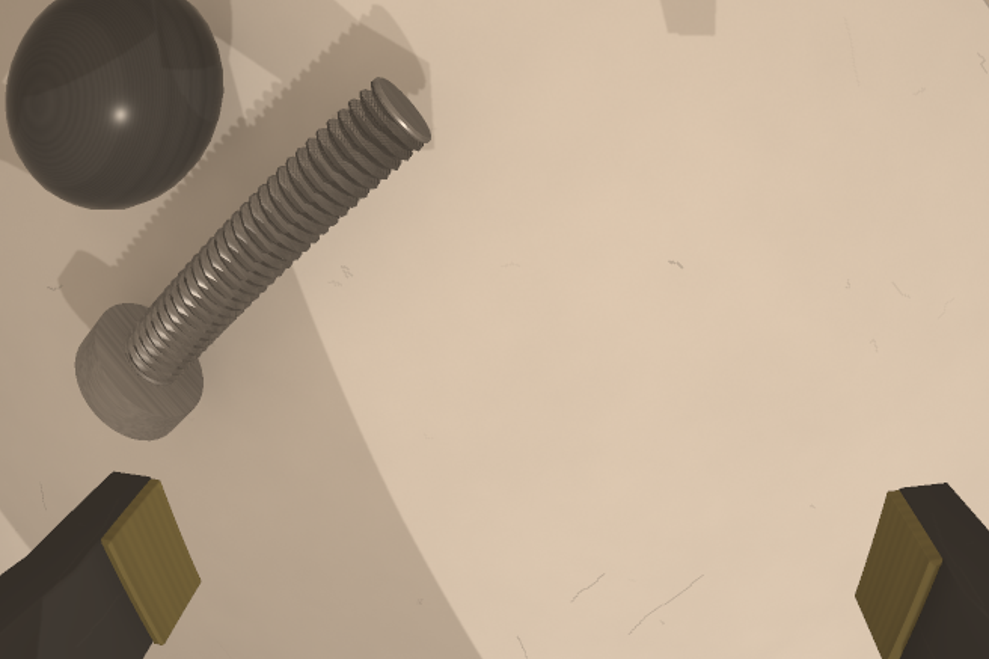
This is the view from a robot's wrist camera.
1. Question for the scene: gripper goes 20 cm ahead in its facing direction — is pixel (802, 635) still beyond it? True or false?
False.
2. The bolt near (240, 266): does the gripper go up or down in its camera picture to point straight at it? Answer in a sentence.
Judging by the wrist camera, the tool tip reaches alignment with the bolt near (240, 266) by moving up.
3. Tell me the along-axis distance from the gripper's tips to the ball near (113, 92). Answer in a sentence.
For the fingertips to be even with the ball near (113, 92), the arm must advance 4.8 cm.
